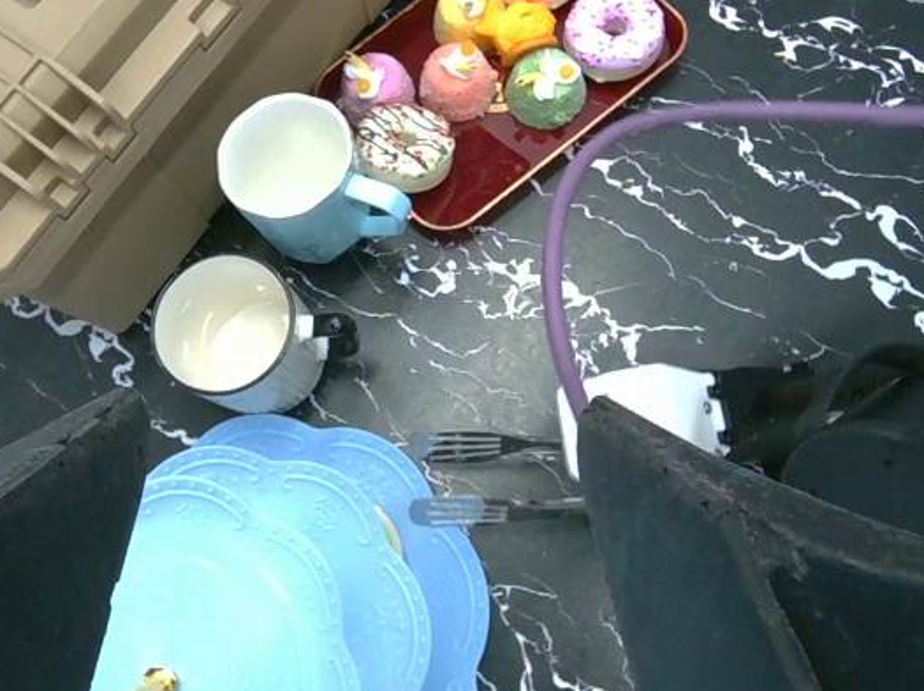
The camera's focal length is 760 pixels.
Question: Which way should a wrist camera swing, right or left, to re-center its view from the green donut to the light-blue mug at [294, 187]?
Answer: left

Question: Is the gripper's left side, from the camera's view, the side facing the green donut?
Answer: no

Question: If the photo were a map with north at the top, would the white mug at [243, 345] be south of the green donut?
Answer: yes

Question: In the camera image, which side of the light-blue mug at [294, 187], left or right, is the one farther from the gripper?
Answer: left

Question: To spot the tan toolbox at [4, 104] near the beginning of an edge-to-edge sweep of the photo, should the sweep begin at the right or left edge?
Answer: left

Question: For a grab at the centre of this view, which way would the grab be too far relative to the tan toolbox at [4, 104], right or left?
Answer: right

